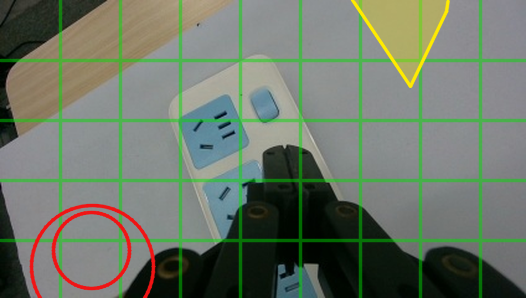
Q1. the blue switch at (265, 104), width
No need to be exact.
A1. 11 mm

